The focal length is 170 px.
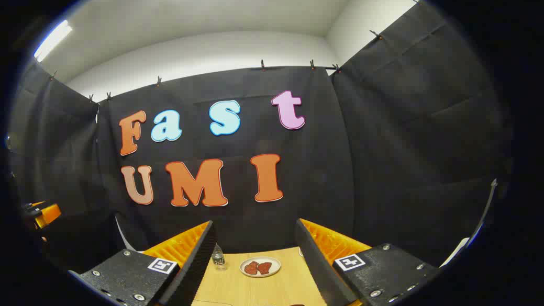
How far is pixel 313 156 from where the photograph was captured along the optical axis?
0.992 metres

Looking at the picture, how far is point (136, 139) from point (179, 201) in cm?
56.8

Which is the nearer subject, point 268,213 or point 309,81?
point 268,213

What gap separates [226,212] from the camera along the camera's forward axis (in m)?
0.899

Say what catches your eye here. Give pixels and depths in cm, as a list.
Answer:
- plate (260, 267): 64.1 cm

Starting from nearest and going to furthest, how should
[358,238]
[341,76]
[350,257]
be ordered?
1. [350,257]
2. [358,238]
3. [341,76]

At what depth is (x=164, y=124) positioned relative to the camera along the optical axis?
898 millimetres

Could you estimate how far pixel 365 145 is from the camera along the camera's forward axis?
925 mm

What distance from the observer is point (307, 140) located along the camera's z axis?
3.285ft

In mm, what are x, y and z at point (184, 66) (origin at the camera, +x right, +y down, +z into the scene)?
(-999, -1155, 1508)

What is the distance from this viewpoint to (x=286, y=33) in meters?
1.874

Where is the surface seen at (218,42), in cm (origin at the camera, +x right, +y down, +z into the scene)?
(-64.8, -162.5, 162.7)

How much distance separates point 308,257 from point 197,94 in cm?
111.5

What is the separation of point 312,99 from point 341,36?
1682 millimetres

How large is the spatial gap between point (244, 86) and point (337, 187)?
942 millimetres

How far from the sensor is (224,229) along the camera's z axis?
884 mm

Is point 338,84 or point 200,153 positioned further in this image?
point 338,84

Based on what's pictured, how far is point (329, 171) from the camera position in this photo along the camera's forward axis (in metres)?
0.991
